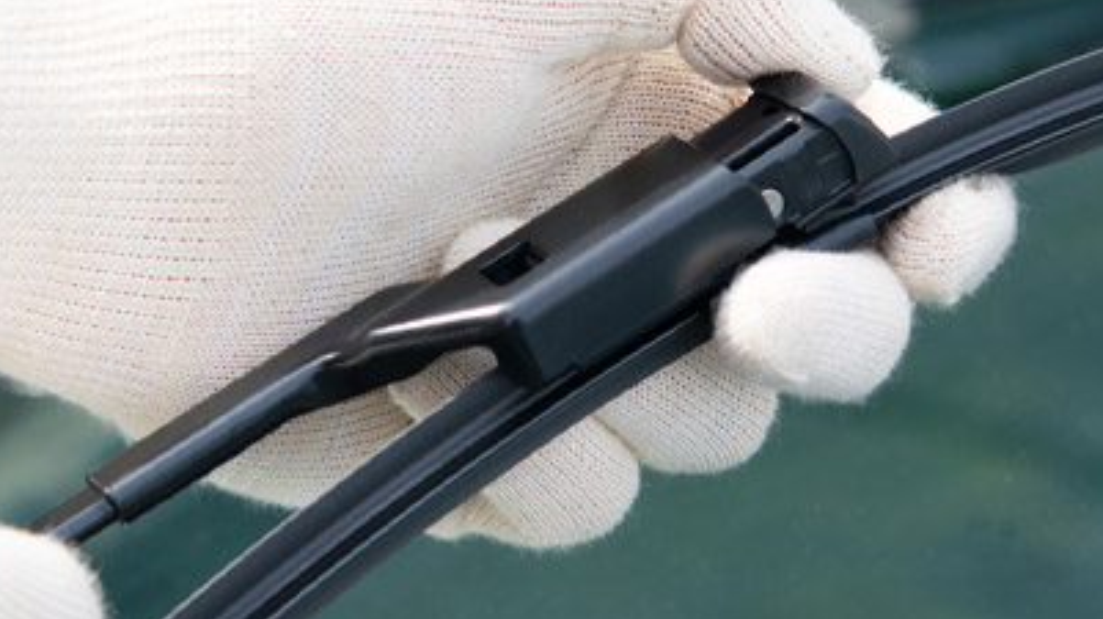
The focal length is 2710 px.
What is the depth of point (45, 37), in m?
0.465
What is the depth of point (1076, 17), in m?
0.585
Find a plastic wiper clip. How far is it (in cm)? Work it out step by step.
Location: (543, 284)
Opposite edges: (39, 524), (873, 127)
Size in pixels = sqrt((873 - 39)^2 + (524 - 127)^2) = 924 px
Physical size ≈ 14.7 cm
Depth = focal length * physical size / size in pixels = 2710 * 14.7 / 924 = 43.1 cm
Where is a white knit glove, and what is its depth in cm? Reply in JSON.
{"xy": [336, 155], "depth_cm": 47.3}
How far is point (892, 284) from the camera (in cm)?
45.4
